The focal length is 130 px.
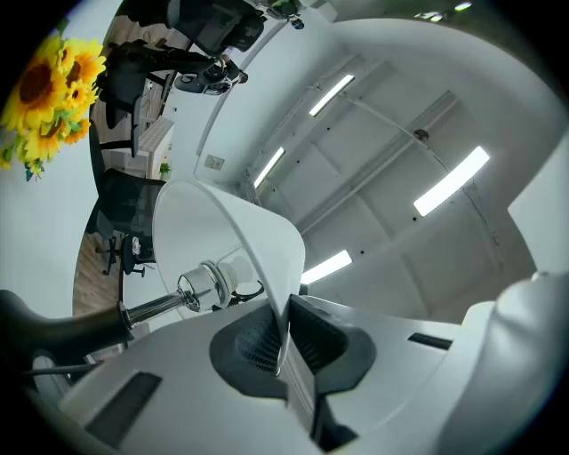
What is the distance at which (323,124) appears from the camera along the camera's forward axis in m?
2.565

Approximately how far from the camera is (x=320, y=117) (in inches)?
94.07

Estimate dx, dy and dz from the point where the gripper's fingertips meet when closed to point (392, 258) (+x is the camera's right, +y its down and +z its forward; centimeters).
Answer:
(172.7, 43.9, 173.9)

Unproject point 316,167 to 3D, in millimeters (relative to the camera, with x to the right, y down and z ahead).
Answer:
(643, -1336, 2766)

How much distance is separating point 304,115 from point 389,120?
2.122 metres

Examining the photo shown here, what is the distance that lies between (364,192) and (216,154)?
380.7 cm

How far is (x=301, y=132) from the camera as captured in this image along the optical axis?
8.997 ft

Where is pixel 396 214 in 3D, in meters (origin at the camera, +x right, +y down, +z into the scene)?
(1.768, -0.221, 1.821)

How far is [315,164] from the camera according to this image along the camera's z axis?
2.780 meters

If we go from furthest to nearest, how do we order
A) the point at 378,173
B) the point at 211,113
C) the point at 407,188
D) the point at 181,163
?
the point at 181,163 > the point at 211,113 > the point at 378,173 > the point at 407,188

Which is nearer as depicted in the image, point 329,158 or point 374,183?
point 374,183

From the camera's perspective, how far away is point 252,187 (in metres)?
3.860

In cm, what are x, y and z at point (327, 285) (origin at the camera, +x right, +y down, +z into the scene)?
(84.2, 118.9, 258.6)

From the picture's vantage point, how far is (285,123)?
2.985 metres

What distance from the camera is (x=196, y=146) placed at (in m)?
2.856

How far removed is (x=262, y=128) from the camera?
313.2 cm

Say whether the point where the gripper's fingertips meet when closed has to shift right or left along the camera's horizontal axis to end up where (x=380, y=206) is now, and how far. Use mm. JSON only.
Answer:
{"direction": "right", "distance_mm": 1570}

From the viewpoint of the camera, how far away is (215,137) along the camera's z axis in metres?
2.863

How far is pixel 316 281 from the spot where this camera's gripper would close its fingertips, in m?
1.995

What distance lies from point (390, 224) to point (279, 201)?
2.520 meters

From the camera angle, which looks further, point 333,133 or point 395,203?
point 333,133

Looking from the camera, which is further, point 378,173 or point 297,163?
point 297,163

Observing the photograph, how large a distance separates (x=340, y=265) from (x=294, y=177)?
2.360 metres

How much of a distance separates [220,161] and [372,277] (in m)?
4.676

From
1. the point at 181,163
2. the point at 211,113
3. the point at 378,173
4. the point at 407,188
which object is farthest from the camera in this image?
the point at 181,163

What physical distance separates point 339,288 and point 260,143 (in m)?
4.190

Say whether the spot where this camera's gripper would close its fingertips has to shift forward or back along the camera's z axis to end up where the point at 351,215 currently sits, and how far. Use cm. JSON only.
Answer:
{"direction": "forward", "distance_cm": 222.3}
